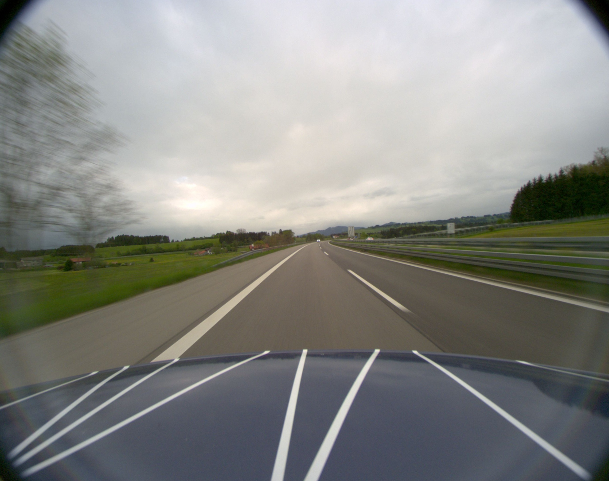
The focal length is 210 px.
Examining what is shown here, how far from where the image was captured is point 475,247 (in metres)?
12.3

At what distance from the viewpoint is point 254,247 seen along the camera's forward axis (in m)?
21.7

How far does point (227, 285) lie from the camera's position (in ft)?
26.9

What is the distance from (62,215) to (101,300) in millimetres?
8312

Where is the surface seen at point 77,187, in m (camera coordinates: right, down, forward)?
(-9.88, -2.41, 9.25)

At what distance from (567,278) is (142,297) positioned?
38.9 ft

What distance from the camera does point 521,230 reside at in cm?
6180

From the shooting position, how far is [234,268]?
44.2 ft

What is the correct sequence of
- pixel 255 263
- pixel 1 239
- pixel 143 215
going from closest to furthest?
pixel 1 239 < pixel 143 215 < pixel 255 263

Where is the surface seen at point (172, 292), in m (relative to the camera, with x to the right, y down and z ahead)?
(-4.56, 1.70, 7.29)

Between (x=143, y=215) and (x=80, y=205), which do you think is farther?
(x=143, y=215)

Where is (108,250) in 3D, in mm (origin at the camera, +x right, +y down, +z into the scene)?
(-9861, 384, 10714)

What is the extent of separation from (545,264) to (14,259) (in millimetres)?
16399

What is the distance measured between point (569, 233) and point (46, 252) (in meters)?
71.6

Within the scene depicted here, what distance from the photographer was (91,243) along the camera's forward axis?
1056 centimetres

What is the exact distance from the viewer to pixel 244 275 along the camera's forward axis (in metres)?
10.4

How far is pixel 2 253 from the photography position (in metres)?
6.60

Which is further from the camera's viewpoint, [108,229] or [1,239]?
[108,229]

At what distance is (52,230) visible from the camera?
956cm

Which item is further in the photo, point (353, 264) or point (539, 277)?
point (353, 264)

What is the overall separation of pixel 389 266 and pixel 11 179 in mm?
15611

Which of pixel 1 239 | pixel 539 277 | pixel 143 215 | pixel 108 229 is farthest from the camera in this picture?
pixel 143 215

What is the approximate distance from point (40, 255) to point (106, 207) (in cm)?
458
